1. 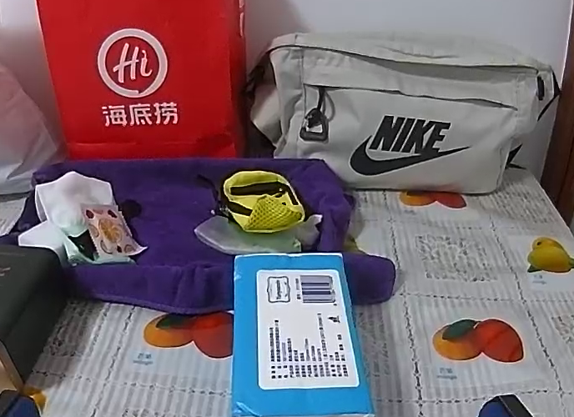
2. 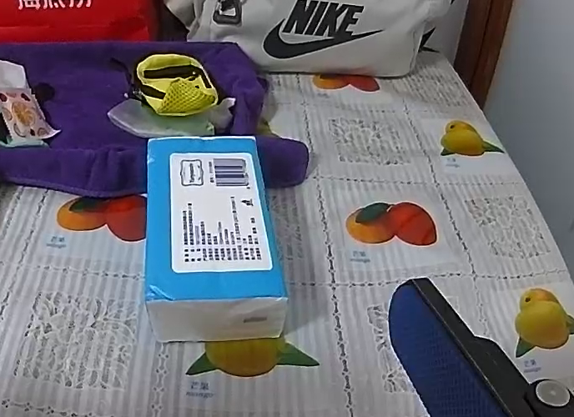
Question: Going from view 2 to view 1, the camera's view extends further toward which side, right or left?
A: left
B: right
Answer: A: left

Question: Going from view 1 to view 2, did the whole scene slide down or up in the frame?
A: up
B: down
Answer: A: up

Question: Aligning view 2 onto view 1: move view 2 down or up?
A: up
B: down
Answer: B: down

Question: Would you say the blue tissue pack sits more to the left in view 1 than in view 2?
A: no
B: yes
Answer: A: no

